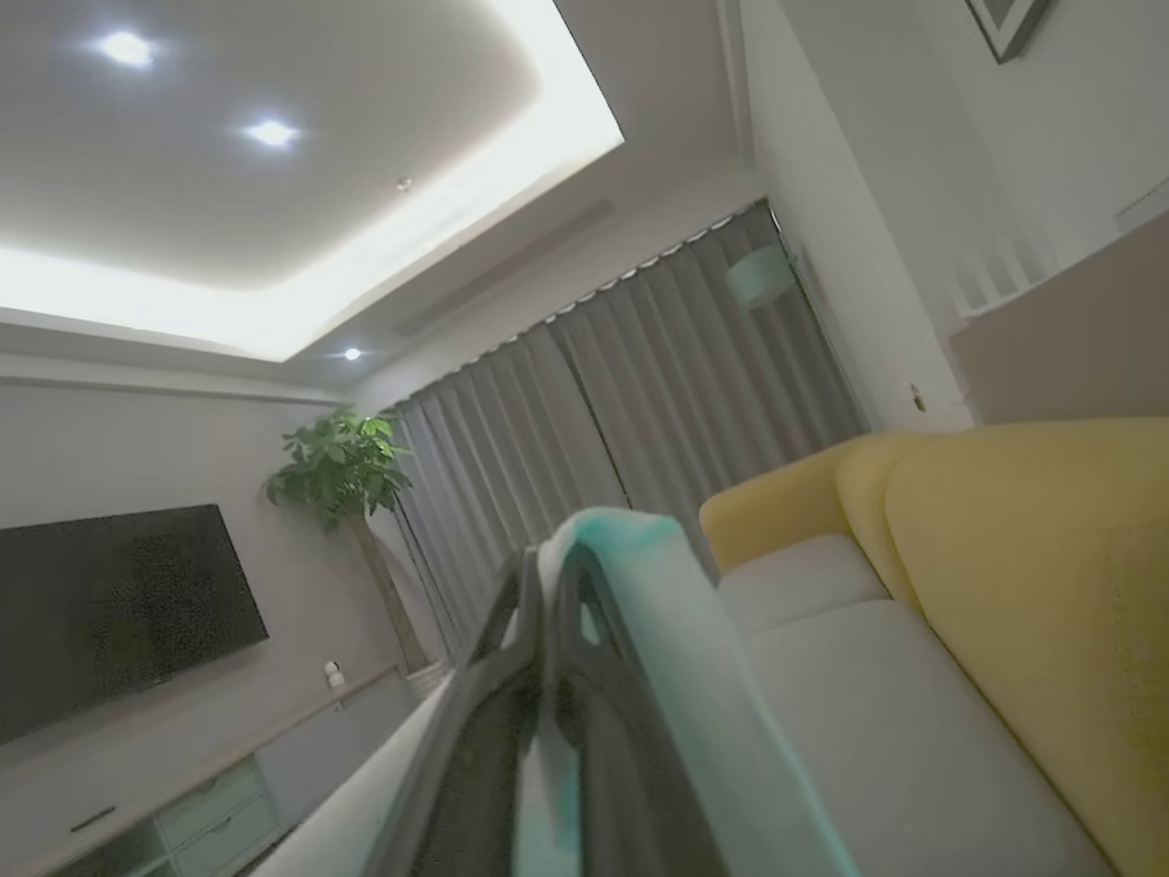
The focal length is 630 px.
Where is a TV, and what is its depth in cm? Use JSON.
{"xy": [89, 612], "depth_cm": 243.7}
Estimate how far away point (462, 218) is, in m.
3.353
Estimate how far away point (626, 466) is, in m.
4.050
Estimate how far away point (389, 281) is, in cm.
351.0
